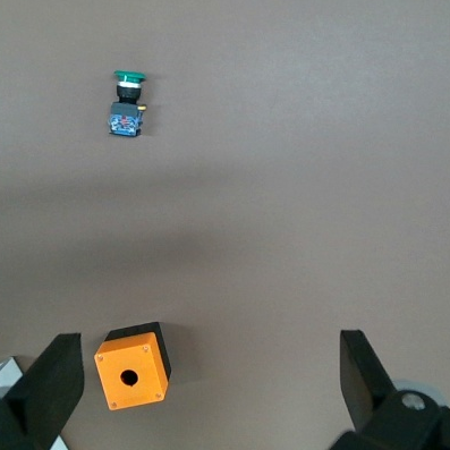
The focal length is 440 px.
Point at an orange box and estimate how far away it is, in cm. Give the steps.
Pixel: (133, 365)
Endpoints: (125, 329), (140, 403)
Size in pixels = √((140 - 125)² + (403 - 329)²) = 76 px
Actual size ≈ 9.4 cm
Depth = focal length × actual size / size in pixels = 440 × 9.4 / 76 = 54.4 cm
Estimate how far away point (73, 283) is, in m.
0.598
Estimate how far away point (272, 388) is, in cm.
62.1
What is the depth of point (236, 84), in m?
0.558
